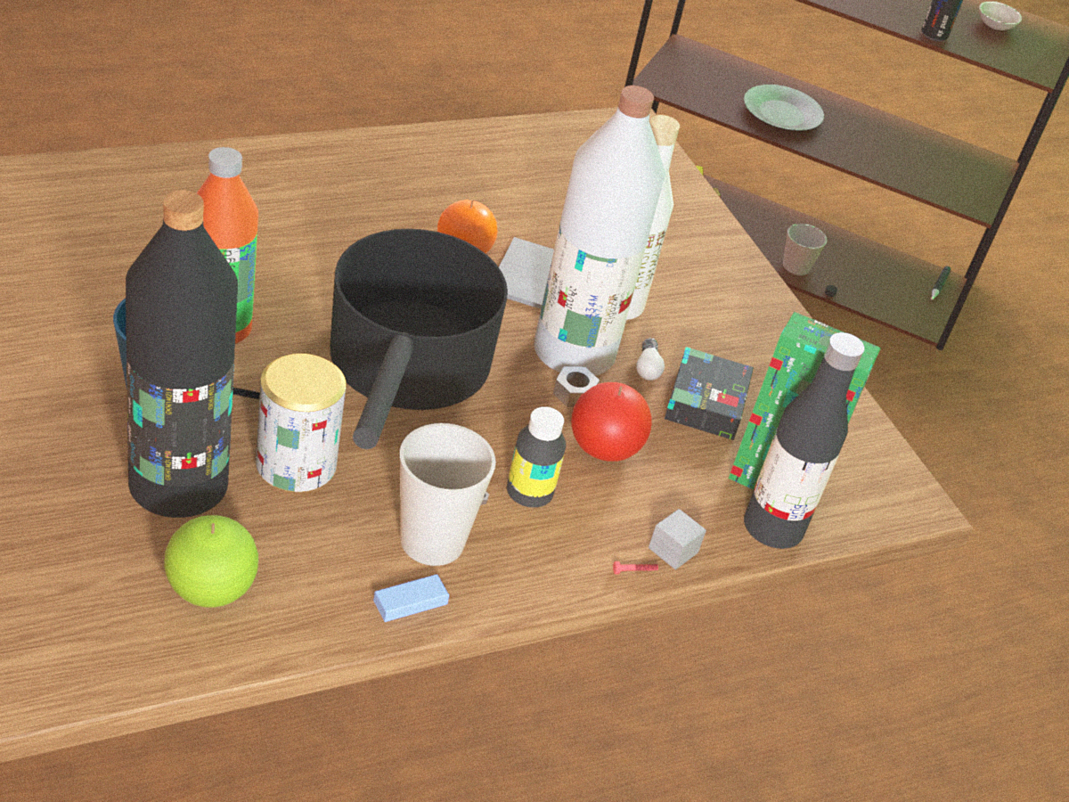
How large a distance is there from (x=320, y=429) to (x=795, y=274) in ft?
7.055

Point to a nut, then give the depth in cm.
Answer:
[571,381], 156.8 cm

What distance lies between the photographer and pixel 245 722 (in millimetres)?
2292

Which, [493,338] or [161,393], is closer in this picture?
[161,393]

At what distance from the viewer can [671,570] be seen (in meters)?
1.410

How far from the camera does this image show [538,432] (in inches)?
54.55

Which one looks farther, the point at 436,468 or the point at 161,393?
the point at 436,468

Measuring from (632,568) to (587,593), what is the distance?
2.01 inches

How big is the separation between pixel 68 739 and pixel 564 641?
1.378 metres

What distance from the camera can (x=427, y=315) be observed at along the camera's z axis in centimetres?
160.9

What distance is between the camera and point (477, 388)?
5.042ft

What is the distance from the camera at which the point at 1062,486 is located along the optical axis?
9.825ft

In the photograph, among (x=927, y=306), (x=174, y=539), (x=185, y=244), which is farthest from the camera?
(x=927, y=306)

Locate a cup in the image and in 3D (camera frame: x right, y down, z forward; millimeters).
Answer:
(434,509), at (-85, 92, 1304)

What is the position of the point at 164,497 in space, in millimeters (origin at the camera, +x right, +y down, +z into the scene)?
(-322, 84, 1339)

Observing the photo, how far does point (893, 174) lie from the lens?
3.117 meters

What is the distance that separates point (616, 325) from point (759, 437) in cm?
19.4

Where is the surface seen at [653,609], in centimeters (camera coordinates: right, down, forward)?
(10.8, 18.9, 139.6)

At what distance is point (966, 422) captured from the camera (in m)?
3.087
